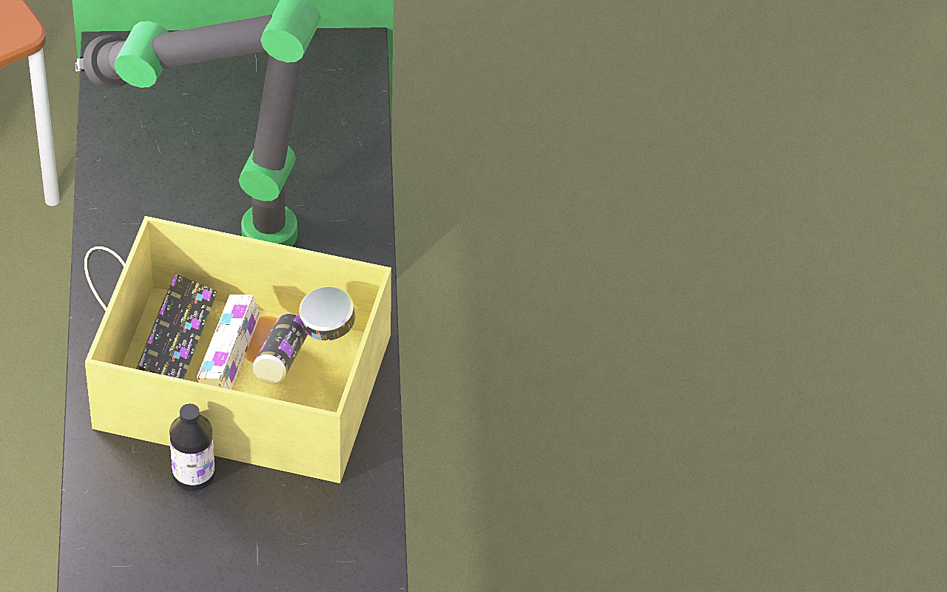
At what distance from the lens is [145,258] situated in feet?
16.92

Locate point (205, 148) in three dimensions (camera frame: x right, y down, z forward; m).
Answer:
(-0.447, -0.246, 5.443)

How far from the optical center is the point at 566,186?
6.34m

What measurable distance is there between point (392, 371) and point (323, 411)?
288mm

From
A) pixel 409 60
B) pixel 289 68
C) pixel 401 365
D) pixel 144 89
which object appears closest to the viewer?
pixel 289 68

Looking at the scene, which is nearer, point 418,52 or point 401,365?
point 401,365

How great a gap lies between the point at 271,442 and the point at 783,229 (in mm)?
1629

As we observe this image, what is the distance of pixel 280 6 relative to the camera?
16.143ft

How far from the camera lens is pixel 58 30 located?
6.57 m

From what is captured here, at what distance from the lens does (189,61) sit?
495.2 cm

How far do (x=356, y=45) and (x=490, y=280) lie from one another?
2.465 ft

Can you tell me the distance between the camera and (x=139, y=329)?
519.5 cm

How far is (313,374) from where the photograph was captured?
16.892ft

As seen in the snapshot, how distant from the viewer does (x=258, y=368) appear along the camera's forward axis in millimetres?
4983

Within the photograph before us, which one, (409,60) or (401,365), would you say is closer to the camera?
(401,365)

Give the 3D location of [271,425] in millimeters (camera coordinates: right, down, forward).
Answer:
(-307, 197, 4949)

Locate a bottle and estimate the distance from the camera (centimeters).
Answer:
(191, 449), 492.2 centimeters

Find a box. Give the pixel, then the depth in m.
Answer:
(177,328), 5.097 m

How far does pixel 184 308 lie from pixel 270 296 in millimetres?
149
